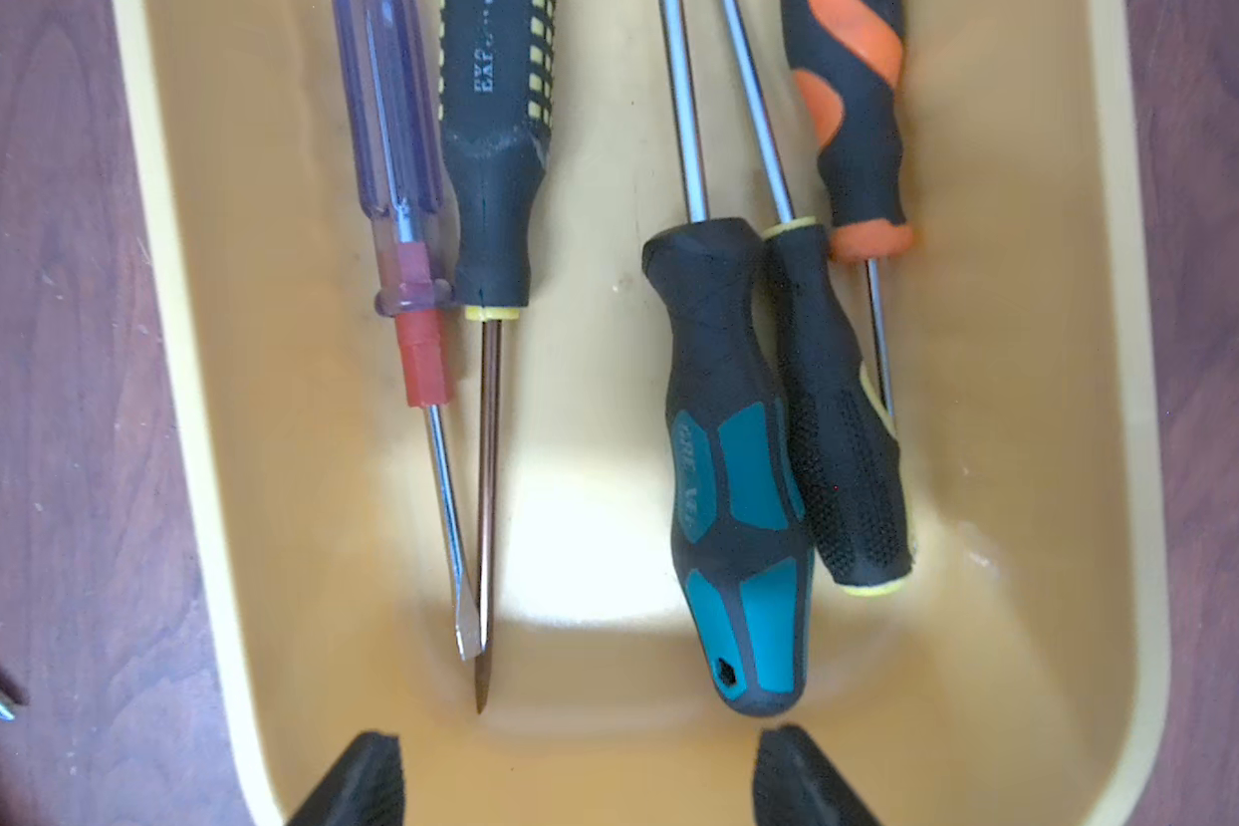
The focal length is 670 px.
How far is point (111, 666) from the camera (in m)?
0.189
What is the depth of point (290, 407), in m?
0.140
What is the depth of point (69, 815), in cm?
19.3
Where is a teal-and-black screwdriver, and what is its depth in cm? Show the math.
Location: (738, 535)
Endpoints: (643, 269), (761, 249)
Size in the image = sqrt((761 - 643)**2 + (269 - 249)**2) = 120 px
Actual size ~ 2.7 cm
Distance = focal length * actual size / size in the image = 670 * 2.7 / 120 = 15.1 cm
